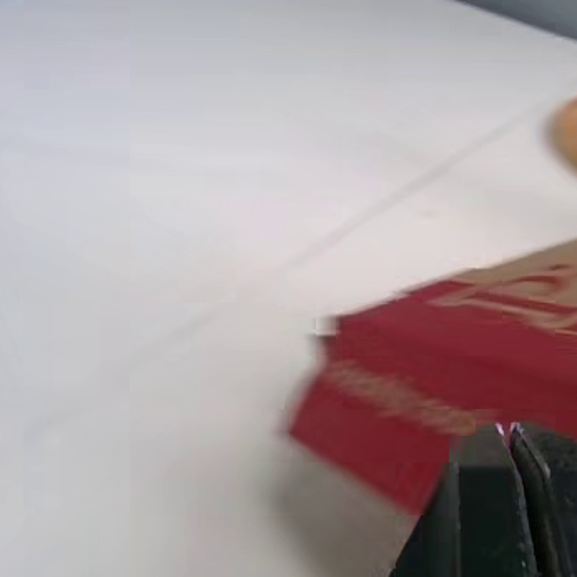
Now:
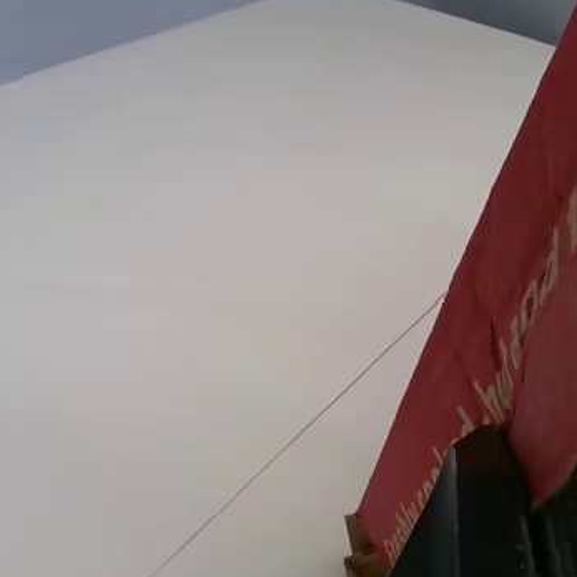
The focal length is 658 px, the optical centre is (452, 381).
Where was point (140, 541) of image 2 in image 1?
[121, 318]
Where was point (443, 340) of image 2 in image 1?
on the gripper
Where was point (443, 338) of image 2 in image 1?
on the gripper
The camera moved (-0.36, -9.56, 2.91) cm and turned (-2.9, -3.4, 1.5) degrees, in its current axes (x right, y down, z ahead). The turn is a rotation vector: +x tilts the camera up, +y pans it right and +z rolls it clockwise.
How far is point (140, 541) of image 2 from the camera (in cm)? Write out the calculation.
Same point in image 1: (121, 318)
Lens distortion: small
With the camera's turn undone = (121, 318) rotated by (2.9, 3.4, -1.5) degrees = (165, 294)
Shift in y = 294 - 541 = -247 px
Pixels from centre = 294 - 381 = -87 px
Depth = (focal length × move down - pixels from centre × move ahead) / shift = (658 × (-9.56) - (-87) × 2.91) / (-247) = (-6290.48 - (-253.17)) / (-247) = -6037.31 / (-247) = 24.4 cm
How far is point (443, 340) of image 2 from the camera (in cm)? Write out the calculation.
Same point in image 1: it moves with the camera, so can't triangulate
Depth ≈ 11.7 cm
